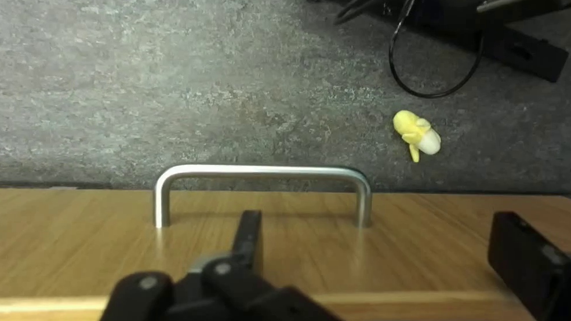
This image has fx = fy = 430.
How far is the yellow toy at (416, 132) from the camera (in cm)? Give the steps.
Real span ≈ 11.4 cm
Edge pixels: (404, 110), (429, 154)
Apparent span = √((429 − 404)² + (154 − 110)²) = 51 px
Distance = focal length × real span ÷ apparent span = 430 × 11.4 ÷ 51 = 96.1 cm
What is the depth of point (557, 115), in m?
1.00
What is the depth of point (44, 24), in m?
0.85
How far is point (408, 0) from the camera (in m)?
0.86
